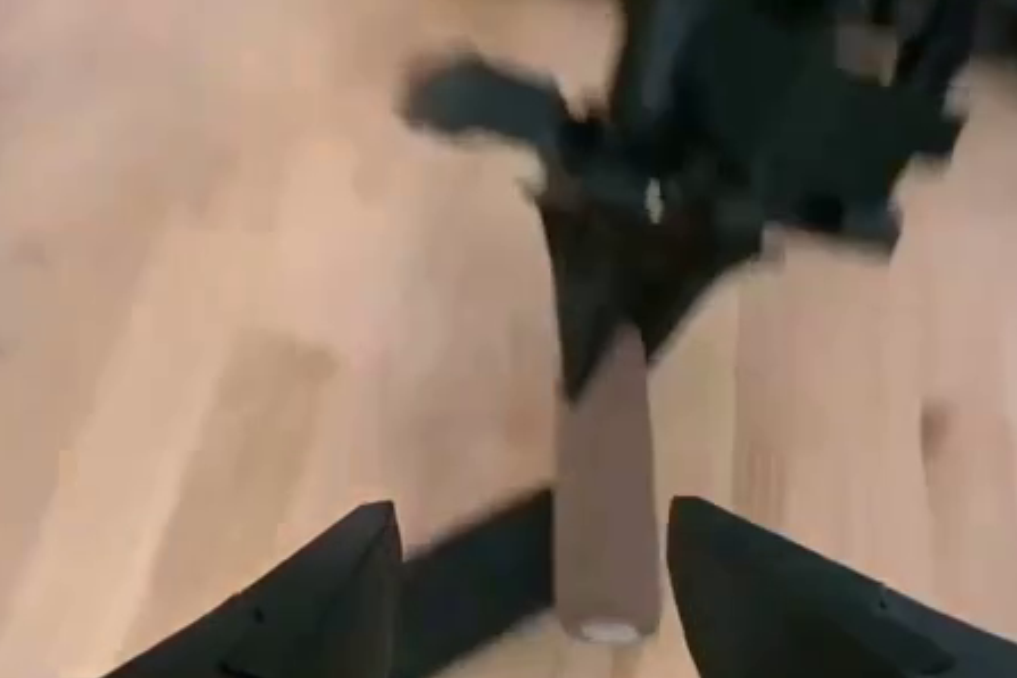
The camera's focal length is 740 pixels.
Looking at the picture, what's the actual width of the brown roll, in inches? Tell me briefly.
Around 1.3 inches across.
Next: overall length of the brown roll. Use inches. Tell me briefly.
I make the brown roll about 3.7 inches.
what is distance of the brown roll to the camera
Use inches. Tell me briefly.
It's 9.3 inches away.
